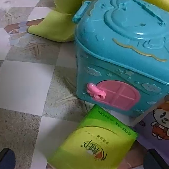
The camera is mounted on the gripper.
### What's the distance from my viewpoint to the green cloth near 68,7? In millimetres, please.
210 mm

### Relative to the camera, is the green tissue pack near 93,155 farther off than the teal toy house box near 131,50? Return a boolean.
true

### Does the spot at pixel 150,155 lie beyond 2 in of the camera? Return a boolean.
true

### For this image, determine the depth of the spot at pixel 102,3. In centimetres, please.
10.2 cm

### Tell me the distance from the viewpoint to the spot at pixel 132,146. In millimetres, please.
136 mm

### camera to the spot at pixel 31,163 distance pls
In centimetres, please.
11.9 cm

